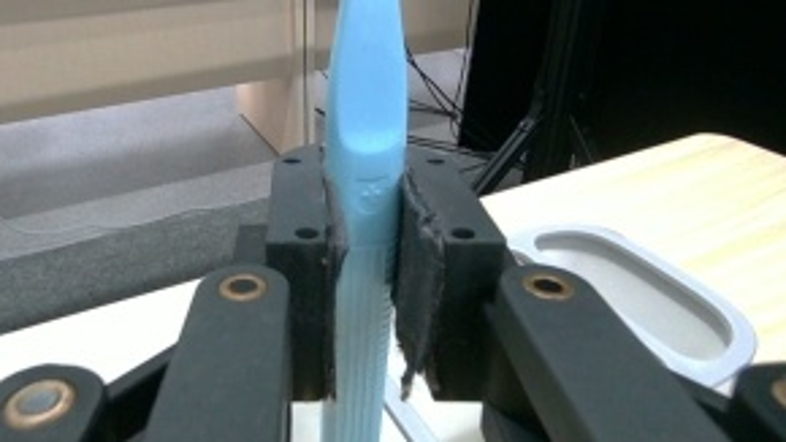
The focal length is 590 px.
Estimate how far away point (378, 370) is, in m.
0.100
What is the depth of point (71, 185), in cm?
172.5
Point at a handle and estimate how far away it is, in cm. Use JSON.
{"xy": [367, 139], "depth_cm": 9.0}
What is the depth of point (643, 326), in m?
0.196
